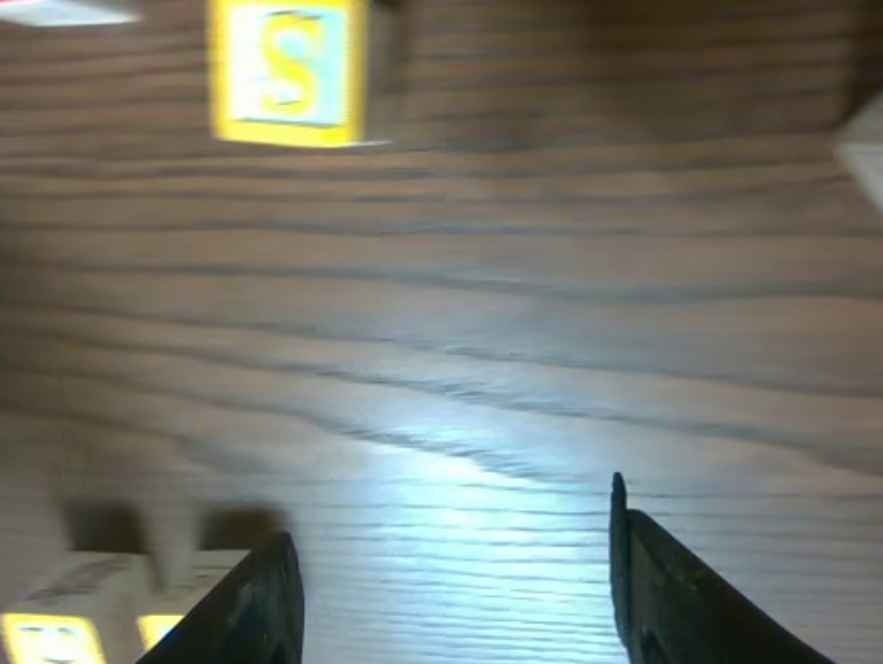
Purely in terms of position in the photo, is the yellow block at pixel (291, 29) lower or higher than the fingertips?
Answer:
higher
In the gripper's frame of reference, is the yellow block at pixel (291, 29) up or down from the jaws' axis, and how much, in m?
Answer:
up 0.073 m
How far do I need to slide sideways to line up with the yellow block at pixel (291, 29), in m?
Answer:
left 0.029 m
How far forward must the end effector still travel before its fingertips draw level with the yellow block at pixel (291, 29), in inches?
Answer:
2.7 in
